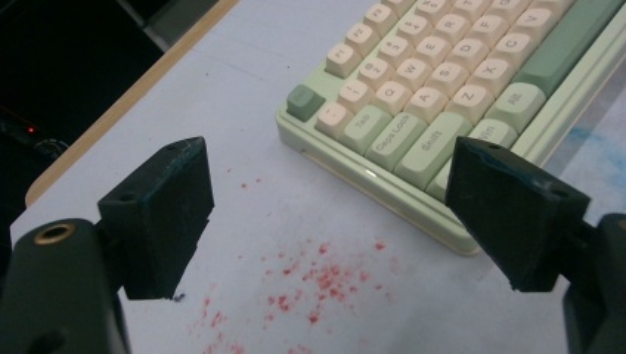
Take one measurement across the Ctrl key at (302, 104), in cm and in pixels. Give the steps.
True span ≈ 1.9 cm
Edges: (295, 115), (312, 90)
Span in pixels = √((312 - 295)² + (115 - 90)²) = 30 px
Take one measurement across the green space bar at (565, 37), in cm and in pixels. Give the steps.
True span ≈ 1.8 cm
Edges: (554, 28), (584, 52)
Span in pixels = √((584 - 554)² + (52 - 28)²) = 38 px
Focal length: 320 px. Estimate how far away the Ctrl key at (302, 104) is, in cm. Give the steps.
Depth = focal length · true span / span in pixels = 320 · 1.9 / 30 = 20.3 cm
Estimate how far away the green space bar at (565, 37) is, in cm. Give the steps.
Depth = focal length · true span / span in pixels = 320 · 1.8 / 38 = 15.2 cm
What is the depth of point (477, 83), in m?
0.162
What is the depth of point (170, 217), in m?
0.078
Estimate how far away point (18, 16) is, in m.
1.219
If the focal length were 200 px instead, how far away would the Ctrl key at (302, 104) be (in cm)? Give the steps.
Depth = focal length · true span / span in pixels = 200 · 1.9 / 30 = 12.7 cm
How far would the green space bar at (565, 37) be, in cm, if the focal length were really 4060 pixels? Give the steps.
Depth = focal length · true span / span in pixels = 4060 · 1.8 / 38 = 192.3 cm
